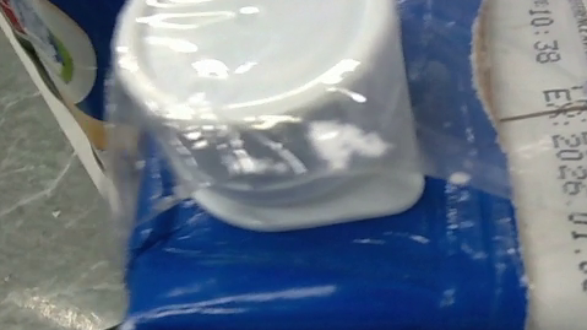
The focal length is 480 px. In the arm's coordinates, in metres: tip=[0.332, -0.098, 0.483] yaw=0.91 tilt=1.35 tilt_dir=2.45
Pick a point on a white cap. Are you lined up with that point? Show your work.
White cap: pixel (261, 63)
Where the gripper would land if it went straight down: (344, 295)
Offset right in the image ≈ -0.016 m
Offset up in the image ≈ -0.009 m (as if seen from straight overhead; perspective puts the point's pixel above the landing spot)
Image right, in the arm's axes = (cos(yaw), sin(yaw)) = (cos(0.91), sin(0.91)) = (0.614, 0.790)
Image up, in the arm's axes = (-sin(yaw), cos(yaw)) = (-0.790, 0.614)
Move = offset right × image right + offset up × image up = -0.016 × (0.614, 0.790) + (-0.009) × (-0.790, 0.614) = (-0.003, -0.018) m
New position = tip + move = (0.332, -0.098) + (-0.003, -0.018) = (0.329, -0.116) m
Distance to move = √((-0.003)² + (-0.018)²) = 0.018 m
Lined up (within 0.02 m)? 0.018 < 0.02, so yes
